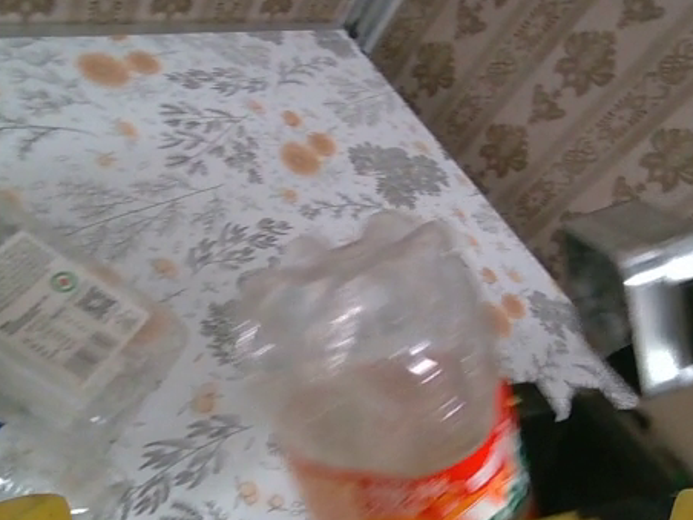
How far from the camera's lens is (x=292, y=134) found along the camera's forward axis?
58.5 cm

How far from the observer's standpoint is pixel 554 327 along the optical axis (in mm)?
610

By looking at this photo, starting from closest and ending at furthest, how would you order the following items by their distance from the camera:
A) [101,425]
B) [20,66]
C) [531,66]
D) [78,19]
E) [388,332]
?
[388,332] < [101,425] < [20,66] < [78,19] < [531,66]

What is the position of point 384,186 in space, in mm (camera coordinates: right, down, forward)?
(38, -73, 608)

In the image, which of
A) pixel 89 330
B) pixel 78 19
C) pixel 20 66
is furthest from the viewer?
pixel 78 19

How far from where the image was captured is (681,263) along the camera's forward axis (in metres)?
0.131

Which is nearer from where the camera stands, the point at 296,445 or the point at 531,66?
the point at 296,445

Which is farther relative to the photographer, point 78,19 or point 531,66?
point 531,66

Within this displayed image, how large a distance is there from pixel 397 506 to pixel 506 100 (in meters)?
0.662

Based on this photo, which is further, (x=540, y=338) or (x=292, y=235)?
(x=540, y=338)

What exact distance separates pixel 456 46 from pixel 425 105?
8.5 cm

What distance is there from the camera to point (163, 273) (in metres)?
0.421

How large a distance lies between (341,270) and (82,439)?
0.268 metres

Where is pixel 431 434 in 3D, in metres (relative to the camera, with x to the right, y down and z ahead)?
(0.019, 0.038, 0.128)

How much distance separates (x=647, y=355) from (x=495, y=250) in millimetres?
509

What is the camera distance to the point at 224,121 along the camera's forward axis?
1.797 ft

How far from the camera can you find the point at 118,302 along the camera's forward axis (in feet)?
1.088

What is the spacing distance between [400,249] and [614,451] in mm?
91

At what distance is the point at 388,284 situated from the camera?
0.410 feet

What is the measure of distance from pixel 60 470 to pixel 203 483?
0.078 m

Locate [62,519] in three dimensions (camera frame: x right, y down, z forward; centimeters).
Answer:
(-4.4, 4.0, 8.9)

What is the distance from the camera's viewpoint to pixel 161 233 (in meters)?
0.440

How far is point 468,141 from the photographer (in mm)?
773
